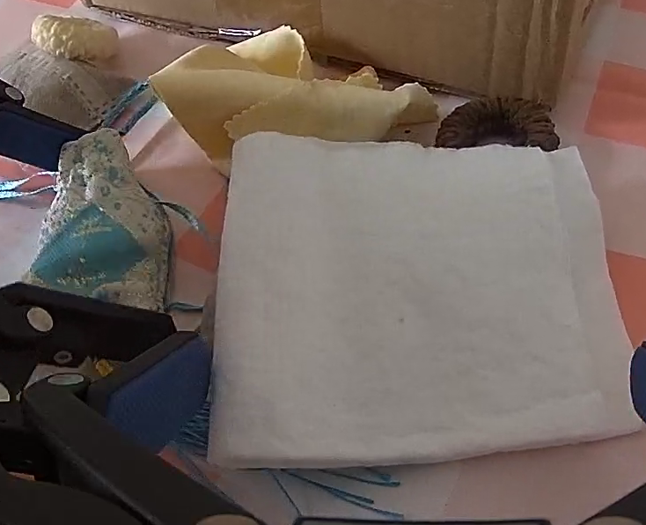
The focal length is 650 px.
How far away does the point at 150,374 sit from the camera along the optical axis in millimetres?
114

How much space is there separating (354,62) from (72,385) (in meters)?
0.205

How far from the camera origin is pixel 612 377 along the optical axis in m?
0.133

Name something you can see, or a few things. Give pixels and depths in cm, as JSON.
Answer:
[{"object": "brown scrunchie", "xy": [499, 125], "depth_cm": 22.7}, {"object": "folded white cloth", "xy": [409, 291], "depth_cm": 14.1}]

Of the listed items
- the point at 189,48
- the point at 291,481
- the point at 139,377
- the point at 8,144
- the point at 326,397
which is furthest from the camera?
the point at 189,48

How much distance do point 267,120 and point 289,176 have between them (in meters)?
0.061

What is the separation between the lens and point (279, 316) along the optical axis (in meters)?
0.141

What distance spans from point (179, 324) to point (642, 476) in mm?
138

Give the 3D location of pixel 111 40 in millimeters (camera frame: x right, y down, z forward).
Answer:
(-100, -98, 278)

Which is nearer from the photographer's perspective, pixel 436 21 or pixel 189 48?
pixel 436 21

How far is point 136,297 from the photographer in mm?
189

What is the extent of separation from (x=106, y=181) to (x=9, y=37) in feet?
0.624

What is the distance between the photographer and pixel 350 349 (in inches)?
5.35

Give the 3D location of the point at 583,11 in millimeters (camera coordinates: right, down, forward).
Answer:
(98, -95, 224)

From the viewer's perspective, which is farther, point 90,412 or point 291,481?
point 291,481

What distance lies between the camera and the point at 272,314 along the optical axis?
0.142 metres

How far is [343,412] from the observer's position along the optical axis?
13.2cm

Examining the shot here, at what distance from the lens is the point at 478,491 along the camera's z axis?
149mm
